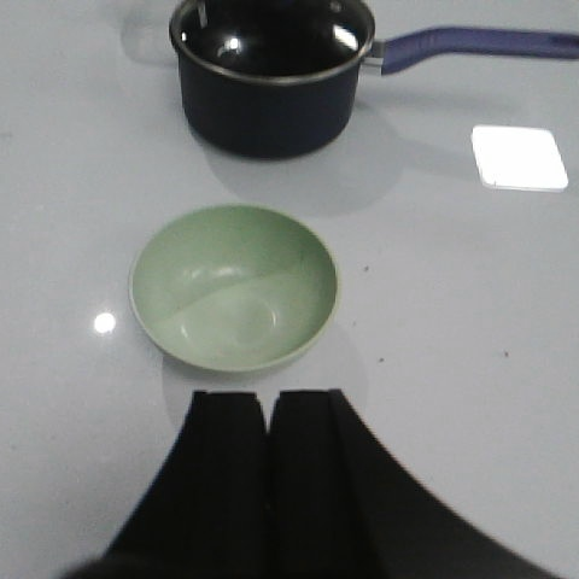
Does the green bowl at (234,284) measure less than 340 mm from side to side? yes
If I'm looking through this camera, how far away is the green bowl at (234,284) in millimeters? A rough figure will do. 458
